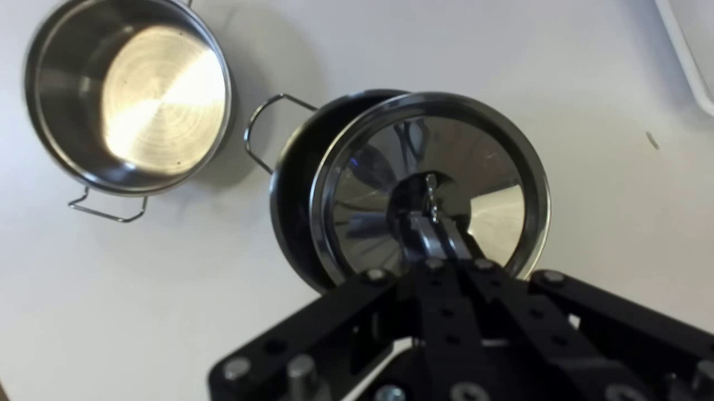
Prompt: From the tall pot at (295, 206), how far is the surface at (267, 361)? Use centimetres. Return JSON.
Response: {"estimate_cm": 10.5}

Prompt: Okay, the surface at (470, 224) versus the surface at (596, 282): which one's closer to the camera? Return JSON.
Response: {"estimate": "surface at (470, 224)"}

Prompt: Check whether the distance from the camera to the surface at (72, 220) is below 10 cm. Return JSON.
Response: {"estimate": false}

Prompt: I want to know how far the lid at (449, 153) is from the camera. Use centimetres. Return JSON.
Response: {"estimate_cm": 17.4}

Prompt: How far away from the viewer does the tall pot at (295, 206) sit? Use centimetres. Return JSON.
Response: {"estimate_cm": 18.7}

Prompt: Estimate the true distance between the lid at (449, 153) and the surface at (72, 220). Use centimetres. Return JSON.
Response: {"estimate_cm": 22.5}

